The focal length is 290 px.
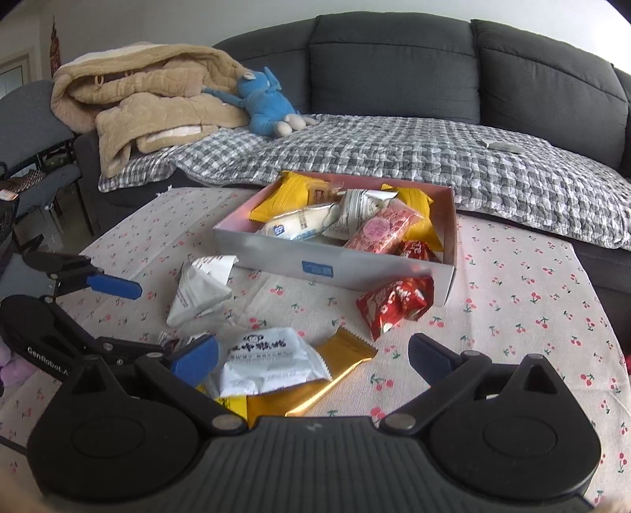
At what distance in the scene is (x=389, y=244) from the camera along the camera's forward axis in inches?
11.18

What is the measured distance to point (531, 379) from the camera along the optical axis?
0.068 metres

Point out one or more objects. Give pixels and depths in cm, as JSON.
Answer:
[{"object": "gold packet", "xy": [315, 385], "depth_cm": 18.7}, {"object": "white triangular packet", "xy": [201, 287], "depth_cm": 25.3}, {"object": "checked blanket", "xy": [414, 157], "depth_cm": 43.1}, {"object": "red packet", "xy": [394, 304], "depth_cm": 22.7}, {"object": "white flat packet", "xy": [268, 361], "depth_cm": 18.5}, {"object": "shallow snack box", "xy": [335, 268], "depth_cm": 27.5}]

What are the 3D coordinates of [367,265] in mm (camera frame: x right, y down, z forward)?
(48, -3, 259)

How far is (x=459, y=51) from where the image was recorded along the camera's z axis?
2.195 ft

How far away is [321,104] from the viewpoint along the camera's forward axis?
2.876ft

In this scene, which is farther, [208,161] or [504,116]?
[504,116]

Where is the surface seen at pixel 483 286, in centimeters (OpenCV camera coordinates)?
(17.8, 1.9, 26.9)

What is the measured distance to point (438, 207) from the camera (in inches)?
15.23

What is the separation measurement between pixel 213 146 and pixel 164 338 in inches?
21.10

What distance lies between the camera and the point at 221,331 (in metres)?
0.252

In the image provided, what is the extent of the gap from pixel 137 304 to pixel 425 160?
0.456 metres

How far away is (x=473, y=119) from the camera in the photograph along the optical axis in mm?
735

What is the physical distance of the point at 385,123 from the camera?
0.723 meters

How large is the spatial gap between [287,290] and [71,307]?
1.000ft

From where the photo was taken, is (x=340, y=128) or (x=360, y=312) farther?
(x=340, y=128)

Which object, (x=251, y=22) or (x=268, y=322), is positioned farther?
(x=251, y=22)

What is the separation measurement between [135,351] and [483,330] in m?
0.281
